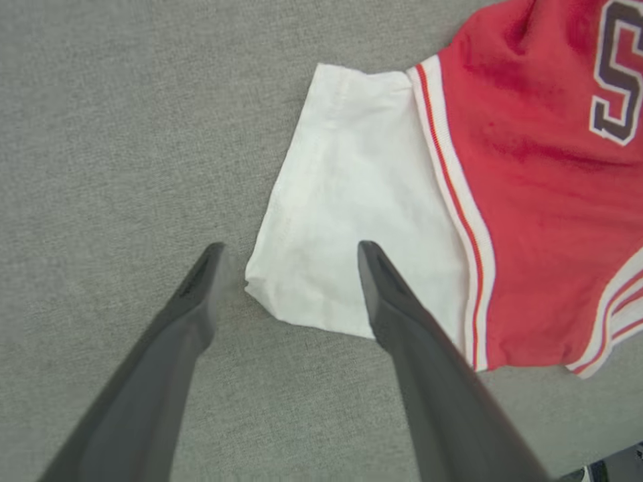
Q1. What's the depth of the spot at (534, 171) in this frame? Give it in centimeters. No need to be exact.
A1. That's 18 cm.

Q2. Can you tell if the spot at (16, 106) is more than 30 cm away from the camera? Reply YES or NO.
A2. NO

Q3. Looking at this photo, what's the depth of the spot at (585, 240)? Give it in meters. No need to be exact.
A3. The spot at (585, 240) sits about 0.19 m away.

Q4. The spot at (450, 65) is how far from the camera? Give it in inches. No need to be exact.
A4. 7 in.

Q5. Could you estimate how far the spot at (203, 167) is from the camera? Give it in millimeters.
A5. It's about 160 mm away.

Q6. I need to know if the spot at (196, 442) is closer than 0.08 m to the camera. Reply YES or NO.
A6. NO

